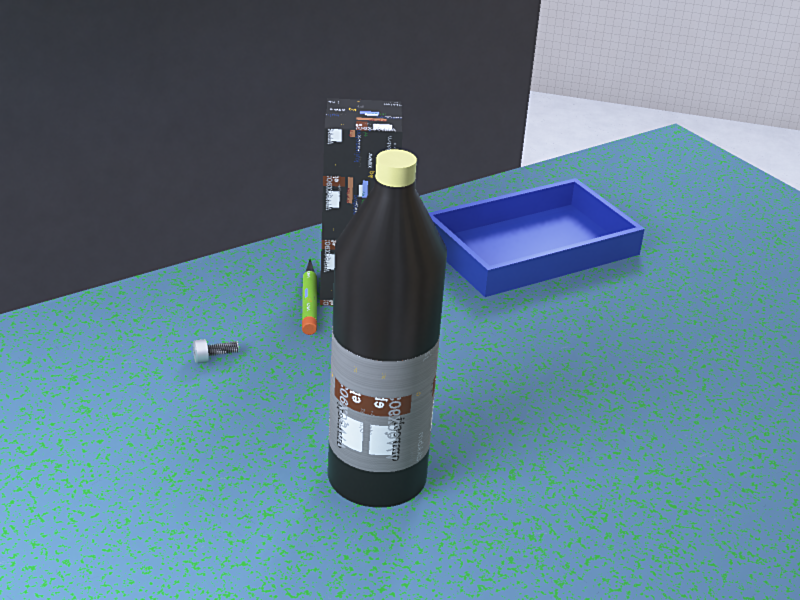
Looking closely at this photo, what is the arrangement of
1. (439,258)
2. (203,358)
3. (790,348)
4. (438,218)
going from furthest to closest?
(438,218) → (790,348) → (203,358) → (439,258)

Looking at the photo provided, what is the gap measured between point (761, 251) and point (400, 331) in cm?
66.0

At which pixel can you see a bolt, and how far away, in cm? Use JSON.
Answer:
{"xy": [211, 349], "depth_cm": 123.0}

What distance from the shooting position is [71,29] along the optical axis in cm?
152.7

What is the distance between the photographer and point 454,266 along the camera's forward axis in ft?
4.61

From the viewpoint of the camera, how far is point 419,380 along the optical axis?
3.331ft

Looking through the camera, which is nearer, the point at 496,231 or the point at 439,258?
the point at 439,258

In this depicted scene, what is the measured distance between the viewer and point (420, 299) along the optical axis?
0.97m

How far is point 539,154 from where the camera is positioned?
11.558 ft

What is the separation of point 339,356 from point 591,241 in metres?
0.48

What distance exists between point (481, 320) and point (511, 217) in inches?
8.59

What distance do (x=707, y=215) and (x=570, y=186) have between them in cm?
17.5

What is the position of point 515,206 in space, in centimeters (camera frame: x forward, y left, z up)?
(149.4, -13.7, 11.1)

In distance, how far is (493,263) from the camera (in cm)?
141.5

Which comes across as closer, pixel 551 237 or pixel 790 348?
pixel 790 348

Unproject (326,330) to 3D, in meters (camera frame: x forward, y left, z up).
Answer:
(1.293, 0.075, -0.031)

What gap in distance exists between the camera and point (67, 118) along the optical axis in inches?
62.29

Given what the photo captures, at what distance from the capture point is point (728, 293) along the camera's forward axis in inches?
54.96

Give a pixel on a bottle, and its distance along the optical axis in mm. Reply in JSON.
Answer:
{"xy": [385, 341], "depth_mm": 981}
